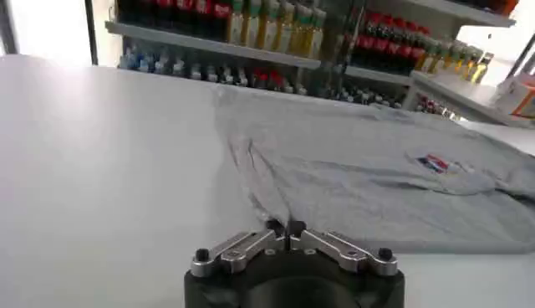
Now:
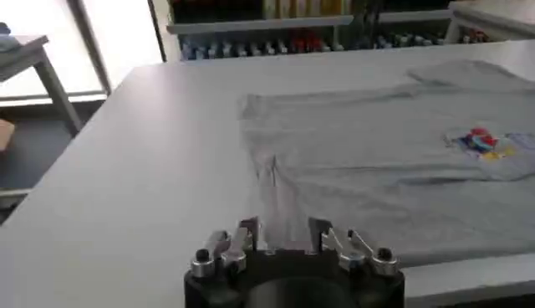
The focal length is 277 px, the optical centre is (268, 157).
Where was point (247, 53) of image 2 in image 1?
[202, 76]
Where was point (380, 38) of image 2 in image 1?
[343, 90]
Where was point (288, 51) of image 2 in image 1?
[248, 83]
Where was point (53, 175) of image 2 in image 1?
out of view
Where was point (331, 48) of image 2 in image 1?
[294, 90]
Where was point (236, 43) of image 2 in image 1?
[191, 62]
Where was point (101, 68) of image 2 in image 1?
[13, 52]
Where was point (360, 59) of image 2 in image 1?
[340, 112]
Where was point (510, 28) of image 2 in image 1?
[467, 109]
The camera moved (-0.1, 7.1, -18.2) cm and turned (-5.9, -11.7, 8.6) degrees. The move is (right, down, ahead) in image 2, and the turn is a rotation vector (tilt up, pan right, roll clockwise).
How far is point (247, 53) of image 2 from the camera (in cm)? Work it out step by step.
Same point in image 1: (202, 76)
Lens distortion: small
With the camera's turn undone = (202, 76) rotated by (5.9, 11.7, -8.6) degrees = (245, 54)
Disparity in x = 245 - 247 = -2 px, too small to triangulate
Estimated depth ≈ 143.7 cm
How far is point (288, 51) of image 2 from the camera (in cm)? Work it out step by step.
Same point in image 1: (248, 83)
Lens distortion: small
With the camera's turn undone = (248, 83) rotated by (5.9, 11.7, -8.6) degrees = (291, 51)
Disparity in x = 291 - 288 = 3 px, too small to triangulate
Estimated depth ≈ 142.9 cm
